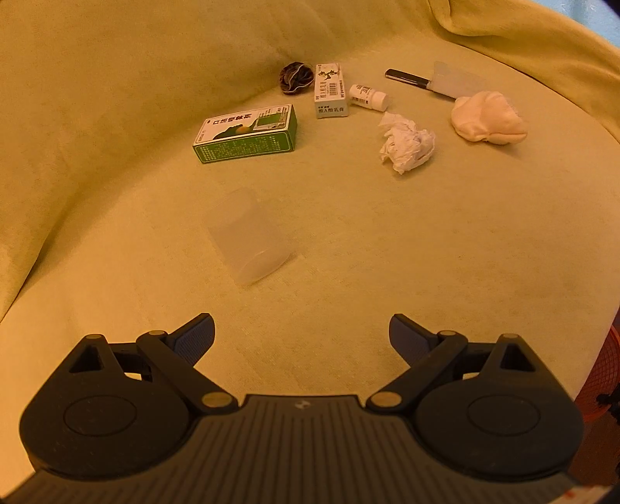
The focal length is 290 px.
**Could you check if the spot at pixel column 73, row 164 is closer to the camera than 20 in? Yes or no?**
Yes

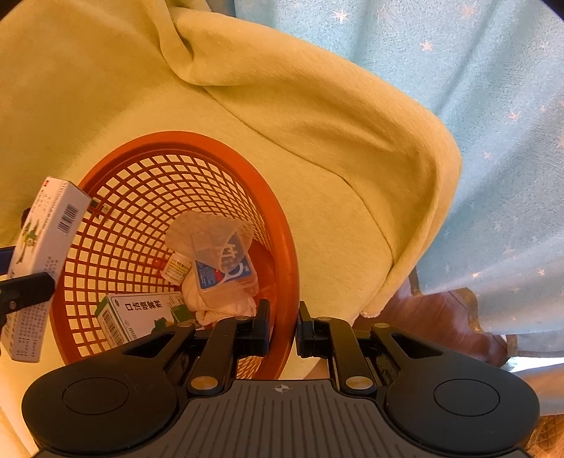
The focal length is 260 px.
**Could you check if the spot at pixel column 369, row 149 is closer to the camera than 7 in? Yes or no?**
No

